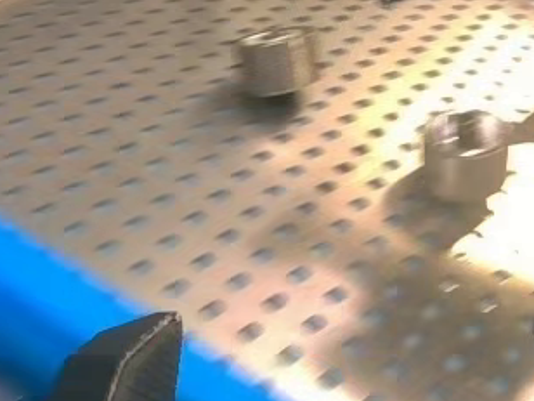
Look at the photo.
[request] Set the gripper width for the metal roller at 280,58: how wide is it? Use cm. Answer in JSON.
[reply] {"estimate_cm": 3}
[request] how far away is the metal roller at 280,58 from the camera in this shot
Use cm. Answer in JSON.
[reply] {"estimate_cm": 28}
